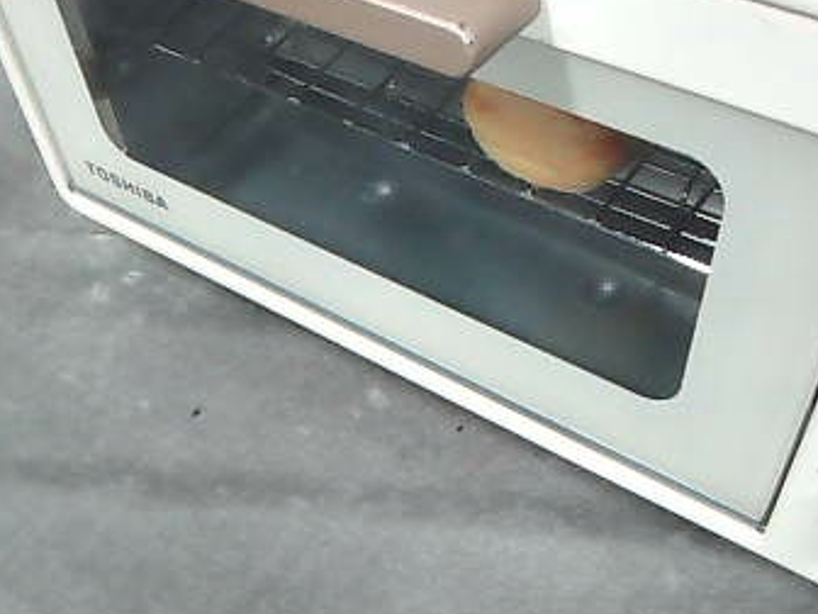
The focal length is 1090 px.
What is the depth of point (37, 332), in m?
0.45
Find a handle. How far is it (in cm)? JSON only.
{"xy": [434, 10], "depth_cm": 22.8}
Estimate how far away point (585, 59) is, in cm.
23.9
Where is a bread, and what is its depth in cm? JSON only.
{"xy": [548, 157], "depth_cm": 31.5}
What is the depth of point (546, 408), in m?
0.35
